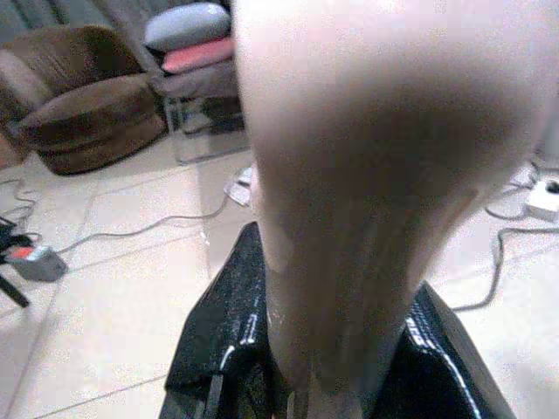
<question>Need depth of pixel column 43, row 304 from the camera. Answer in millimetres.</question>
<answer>Roughly 1116 millimetres from the viewpoint.</answer>
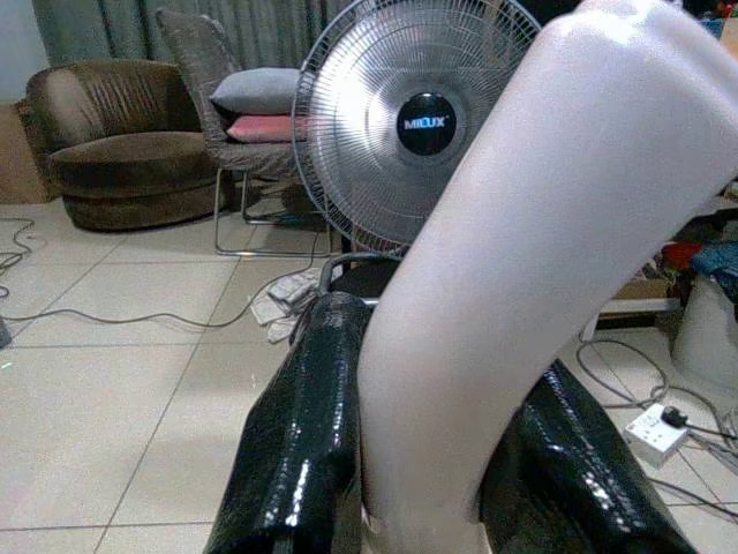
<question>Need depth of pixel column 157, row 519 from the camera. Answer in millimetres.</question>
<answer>Roughly 774 millimetres from the viewpoint.</answer>
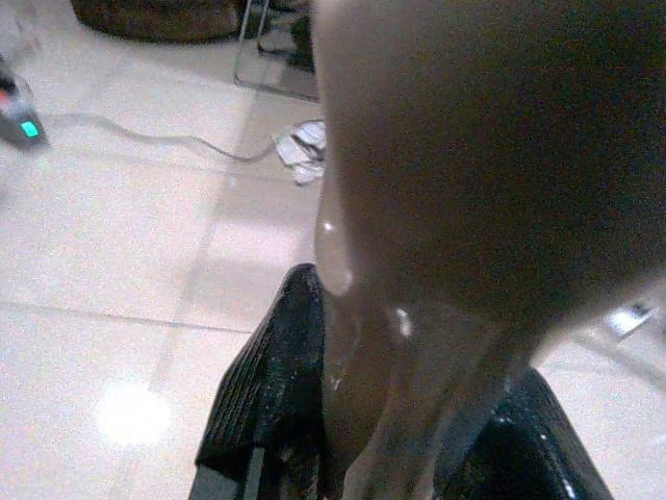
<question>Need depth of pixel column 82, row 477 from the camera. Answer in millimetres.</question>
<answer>Roughly 622 millimetres from the viewpoint.</answer>
